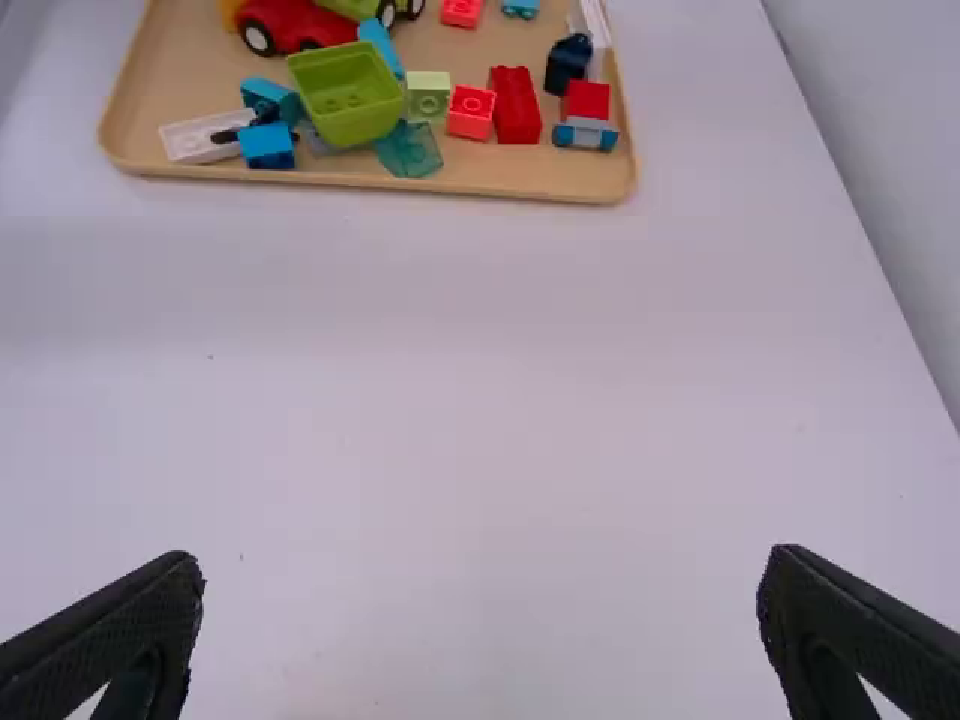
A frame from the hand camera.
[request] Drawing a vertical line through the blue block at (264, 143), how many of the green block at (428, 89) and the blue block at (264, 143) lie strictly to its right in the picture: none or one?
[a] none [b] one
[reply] b
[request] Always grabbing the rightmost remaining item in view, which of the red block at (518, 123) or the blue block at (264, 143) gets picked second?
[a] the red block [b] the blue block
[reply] b
